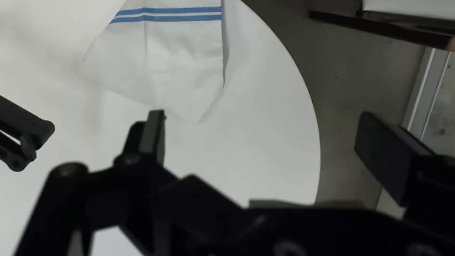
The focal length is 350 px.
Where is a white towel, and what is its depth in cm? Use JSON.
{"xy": [153, 58], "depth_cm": 62.9}
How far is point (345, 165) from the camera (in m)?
1.522
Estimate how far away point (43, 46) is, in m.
0.692
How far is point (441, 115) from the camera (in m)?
1.477
